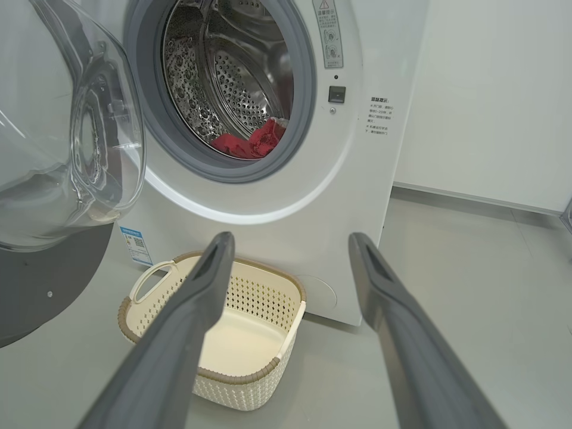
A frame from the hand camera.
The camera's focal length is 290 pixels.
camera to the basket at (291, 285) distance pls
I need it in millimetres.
542
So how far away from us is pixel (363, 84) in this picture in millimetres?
375
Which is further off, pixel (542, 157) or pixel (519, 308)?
pixel (542, 157)
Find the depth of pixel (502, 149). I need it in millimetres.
904
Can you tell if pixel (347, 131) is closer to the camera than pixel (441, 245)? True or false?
true
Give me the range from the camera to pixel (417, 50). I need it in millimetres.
346
